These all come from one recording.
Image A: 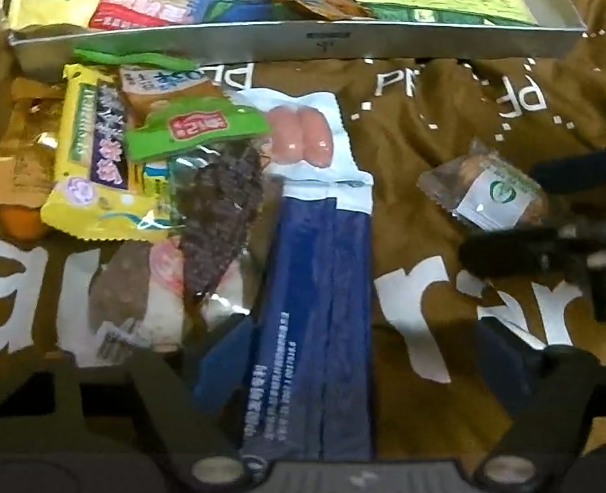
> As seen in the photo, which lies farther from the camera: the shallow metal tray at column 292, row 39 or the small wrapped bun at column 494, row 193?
The shallow metal tray
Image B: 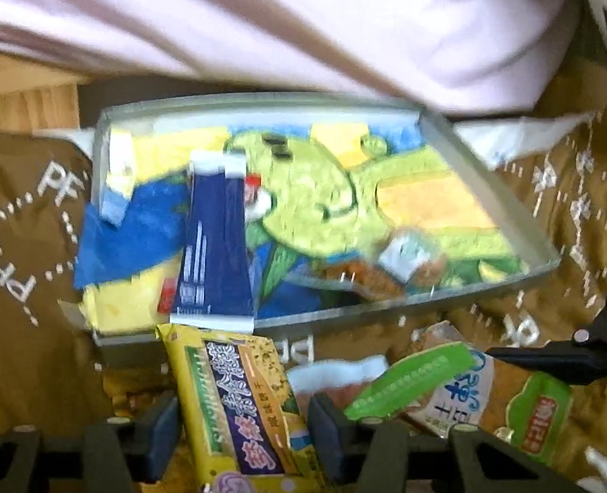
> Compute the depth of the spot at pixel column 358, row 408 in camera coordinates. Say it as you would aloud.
One hundred fifty-five millimetres
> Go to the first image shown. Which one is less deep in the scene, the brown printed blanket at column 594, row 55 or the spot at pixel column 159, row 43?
The spot at pixel column 159, row 43
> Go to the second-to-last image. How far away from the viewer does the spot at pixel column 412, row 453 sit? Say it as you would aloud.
One hundred forty-two millimetres
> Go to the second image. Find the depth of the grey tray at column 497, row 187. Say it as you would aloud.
Three hundred seventy-nine millimetres
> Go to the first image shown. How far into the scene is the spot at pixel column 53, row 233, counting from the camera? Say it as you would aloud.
One hundred seventy-three millimetres
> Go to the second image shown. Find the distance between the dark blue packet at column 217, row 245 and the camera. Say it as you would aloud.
Two hundred fifty-six millimetres
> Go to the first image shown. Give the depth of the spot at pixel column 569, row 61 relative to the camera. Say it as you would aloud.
Two hundred eighty-four millimetres
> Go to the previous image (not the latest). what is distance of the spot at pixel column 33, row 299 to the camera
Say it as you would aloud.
One hundred fifty-two millimetres
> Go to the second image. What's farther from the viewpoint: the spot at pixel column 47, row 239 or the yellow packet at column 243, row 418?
The spot at pixel column 47, row 239
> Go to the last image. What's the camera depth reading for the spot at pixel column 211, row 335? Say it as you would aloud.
One hundred sixty-one millimetres
